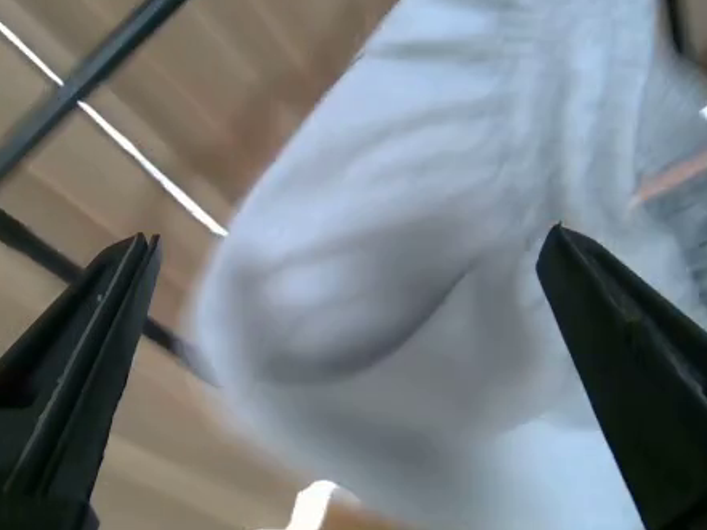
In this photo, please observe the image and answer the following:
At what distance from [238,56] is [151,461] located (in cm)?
72.4

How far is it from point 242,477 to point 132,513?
23.3 centimetres

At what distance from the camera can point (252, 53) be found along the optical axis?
707 millimetres

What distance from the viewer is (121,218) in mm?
725

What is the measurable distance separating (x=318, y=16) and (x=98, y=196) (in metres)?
0.391

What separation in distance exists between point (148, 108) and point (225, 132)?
0.373 ft

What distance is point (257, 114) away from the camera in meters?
0.752

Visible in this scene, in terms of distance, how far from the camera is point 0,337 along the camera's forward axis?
0.702m

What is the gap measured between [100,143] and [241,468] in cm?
75.1

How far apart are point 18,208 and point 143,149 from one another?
180mm

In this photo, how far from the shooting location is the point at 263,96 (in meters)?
0.742

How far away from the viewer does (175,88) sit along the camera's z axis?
0.685 meters

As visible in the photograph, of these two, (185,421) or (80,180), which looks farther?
(185,421)

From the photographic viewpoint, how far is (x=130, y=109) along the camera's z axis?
655 millimetres

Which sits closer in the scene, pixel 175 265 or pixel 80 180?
pixel 80 180

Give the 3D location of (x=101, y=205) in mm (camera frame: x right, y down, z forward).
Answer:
(-348, -83, 704)

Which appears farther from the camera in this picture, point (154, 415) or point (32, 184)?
point (154, 415)

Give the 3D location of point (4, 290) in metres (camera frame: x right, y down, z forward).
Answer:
(-0.478, 0.035, 0.684)

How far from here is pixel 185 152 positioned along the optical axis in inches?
28.35

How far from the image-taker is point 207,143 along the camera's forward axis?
739mm

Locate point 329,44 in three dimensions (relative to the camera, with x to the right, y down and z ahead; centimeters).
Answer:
(-3.6, -31.9, 76.0)
